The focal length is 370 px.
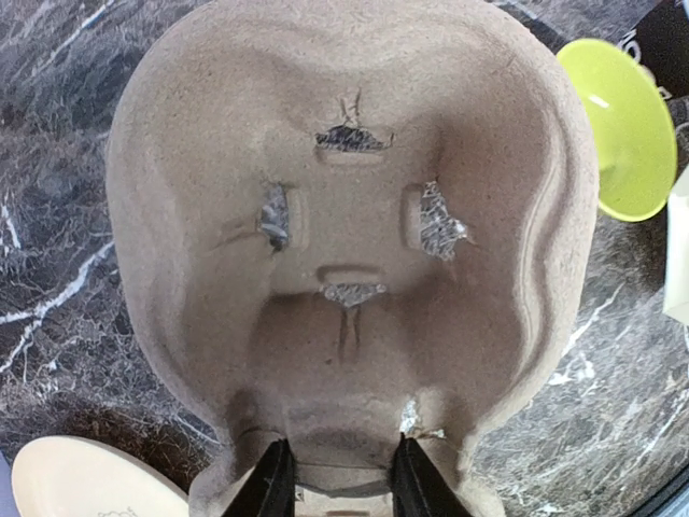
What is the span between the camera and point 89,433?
8.17 inches

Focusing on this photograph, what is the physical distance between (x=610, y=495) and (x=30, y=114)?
584 millimetres

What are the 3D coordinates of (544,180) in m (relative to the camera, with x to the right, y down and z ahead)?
(0.042, -0.016, 0.065)

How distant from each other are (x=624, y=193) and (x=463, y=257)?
0.186 metres

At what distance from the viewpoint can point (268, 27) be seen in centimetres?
5.8

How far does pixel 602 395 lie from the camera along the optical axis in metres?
0.218

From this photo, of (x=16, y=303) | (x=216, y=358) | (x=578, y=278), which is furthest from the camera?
(x=16, y=303)

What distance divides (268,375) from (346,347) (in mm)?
21

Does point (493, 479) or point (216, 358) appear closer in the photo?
point (216, 358)

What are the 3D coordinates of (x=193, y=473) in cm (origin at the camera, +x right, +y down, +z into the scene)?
(-9.7, 14.5, 21.0)

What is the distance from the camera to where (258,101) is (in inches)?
3.03

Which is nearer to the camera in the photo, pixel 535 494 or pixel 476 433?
pixel 476 433

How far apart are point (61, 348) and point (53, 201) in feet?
0.336

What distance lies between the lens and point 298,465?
0.083 meters

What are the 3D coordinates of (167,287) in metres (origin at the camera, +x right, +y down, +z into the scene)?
(-0.037, 0.006, 0.076)

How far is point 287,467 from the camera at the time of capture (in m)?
0.080

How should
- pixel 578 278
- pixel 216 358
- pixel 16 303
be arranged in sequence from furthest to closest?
pixel 16 303 > pixel 216 358 > pixel 578 278

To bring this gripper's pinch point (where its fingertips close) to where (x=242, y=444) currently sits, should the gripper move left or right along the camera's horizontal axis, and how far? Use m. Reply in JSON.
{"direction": "left", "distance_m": 0.026}

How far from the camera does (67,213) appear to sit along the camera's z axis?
0.665 ft

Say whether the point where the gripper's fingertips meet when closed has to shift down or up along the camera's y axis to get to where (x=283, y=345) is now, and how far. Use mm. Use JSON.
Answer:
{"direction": "up", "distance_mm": 31}

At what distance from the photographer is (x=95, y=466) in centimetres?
19.6

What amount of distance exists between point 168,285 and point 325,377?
0.142ft

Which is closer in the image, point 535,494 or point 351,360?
point 351,360

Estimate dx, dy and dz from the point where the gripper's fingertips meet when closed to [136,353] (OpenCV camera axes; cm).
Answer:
(-12.9, 0.6, 11.5)

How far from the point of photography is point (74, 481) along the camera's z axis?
0.199 meters

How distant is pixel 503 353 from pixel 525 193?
37mm

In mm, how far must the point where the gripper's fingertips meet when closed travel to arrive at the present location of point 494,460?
187
